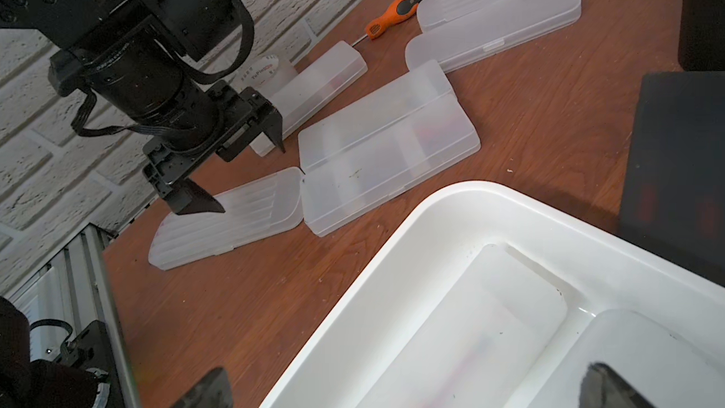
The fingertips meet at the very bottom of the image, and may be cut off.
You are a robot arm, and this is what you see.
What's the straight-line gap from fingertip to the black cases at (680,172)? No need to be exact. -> 27 cm away.
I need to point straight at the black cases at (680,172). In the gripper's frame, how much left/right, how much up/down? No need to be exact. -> The gripper should go 20 cm right and 3 cm down.
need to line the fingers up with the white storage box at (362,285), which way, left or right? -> Looks like left.
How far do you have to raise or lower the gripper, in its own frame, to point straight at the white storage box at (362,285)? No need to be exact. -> Shift 9 cm down.
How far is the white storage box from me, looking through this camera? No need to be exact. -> Approximately 26 cm.
